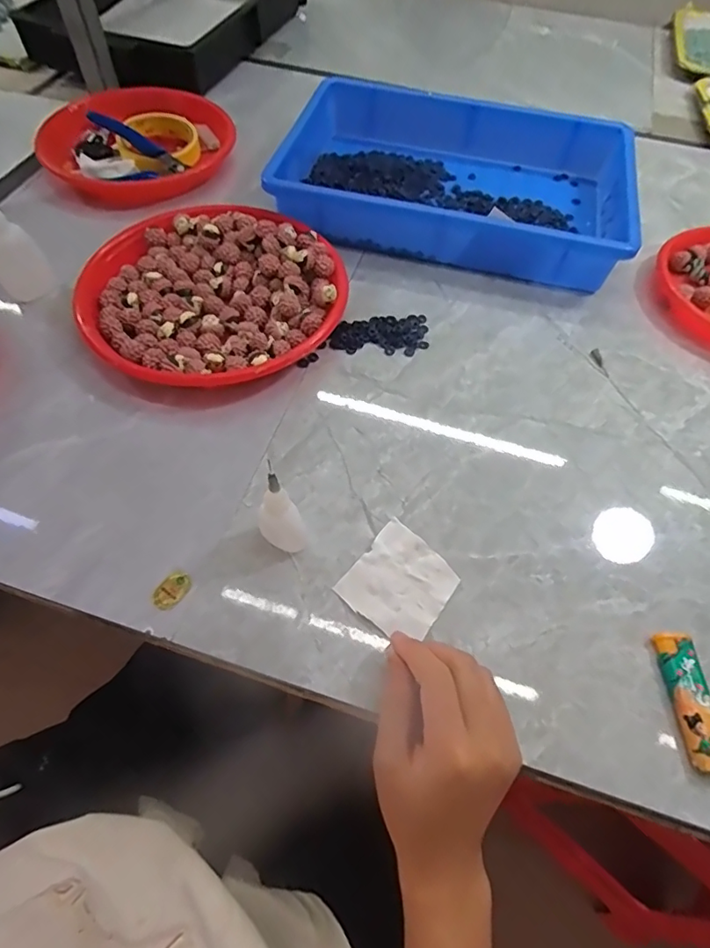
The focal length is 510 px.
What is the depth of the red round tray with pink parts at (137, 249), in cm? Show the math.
Endpoints: (72, 296), (349, 296)
Actual size ≈ 25.6 cm
Size in pixels = 349 − 72 = 277 px
Distance from the camera = focal length × actual size / size in pixels = 510 × 25.6 / 277 = 47.1 cm
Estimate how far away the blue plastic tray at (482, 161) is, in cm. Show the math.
Endpoints: (262, 171), (641, 238)
Actual size ≈ 42.6 cm
Size in pixels = √((641 − 262)² + (238 − 171)²) = 385 px
Distance from the camera = focal length × actual size / size in pixels = 510 × 42.6 / 385 = 56.4 cm
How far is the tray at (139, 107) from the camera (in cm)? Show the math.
Endpoints: (34, 152), (235, 142)
Actual size ≈ 24.2 cm
Size in pixels = √((235 − 34)² + (152 − 142)²) = 201 px
Distance from the camera = focal length × actual size / size in pixels = 510 × 24.2 / 201 = 61.4 cm
